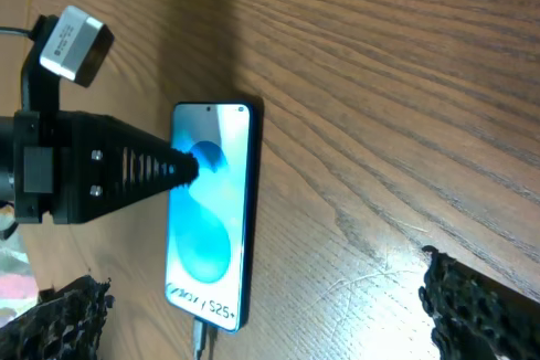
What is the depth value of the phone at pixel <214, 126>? 25.0 centimeters.
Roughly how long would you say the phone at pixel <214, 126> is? 15.8 centimeters.
